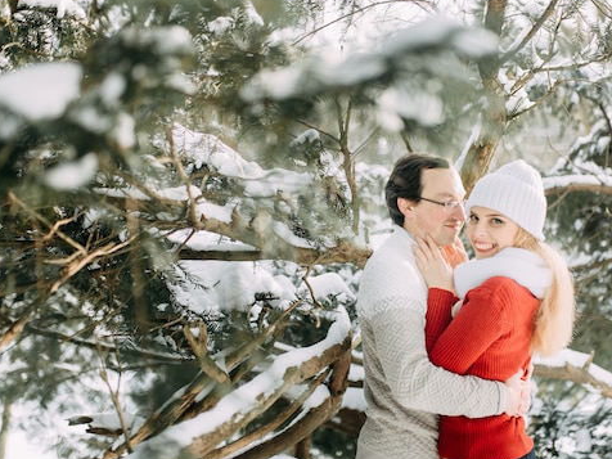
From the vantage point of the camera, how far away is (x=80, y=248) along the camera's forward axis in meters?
1.72

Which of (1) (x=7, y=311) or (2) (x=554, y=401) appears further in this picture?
(2) (x=554, y=401)

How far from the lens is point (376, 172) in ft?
17.1

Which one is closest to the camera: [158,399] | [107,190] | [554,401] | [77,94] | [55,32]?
[77,94]

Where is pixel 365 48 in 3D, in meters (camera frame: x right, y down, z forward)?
(0.10, -0.31, 1.23)

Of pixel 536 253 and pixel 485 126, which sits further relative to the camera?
pixel 536 253

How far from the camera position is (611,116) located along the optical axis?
6.11m

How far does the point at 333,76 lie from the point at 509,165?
1.17 m

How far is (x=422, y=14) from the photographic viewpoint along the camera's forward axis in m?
3.03

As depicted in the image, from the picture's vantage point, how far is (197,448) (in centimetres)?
191

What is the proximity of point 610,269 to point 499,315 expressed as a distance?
5.04 metres

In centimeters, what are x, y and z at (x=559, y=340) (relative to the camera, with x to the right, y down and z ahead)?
(75, 33, 209)

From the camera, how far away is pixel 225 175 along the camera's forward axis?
1863 mm

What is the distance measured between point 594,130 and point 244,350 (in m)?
4.98

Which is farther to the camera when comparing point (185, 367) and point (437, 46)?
point (185, 367)

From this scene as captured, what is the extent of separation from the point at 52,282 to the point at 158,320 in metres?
0.78

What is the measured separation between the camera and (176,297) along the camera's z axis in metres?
2.64

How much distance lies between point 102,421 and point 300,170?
1.76 m

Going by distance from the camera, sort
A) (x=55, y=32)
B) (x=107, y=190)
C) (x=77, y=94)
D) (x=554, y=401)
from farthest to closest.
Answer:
(x=554, y=401) → (x=55, y=32) → (x=107, y=190) → (x=77, y=94)

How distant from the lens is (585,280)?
231 inches

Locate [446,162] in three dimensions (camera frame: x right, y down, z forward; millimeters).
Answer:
(450, -214, 2267)

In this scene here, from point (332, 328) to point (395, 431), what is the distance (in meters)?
1.15

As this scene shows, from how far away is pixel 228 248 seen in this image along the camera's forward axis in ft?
9.62
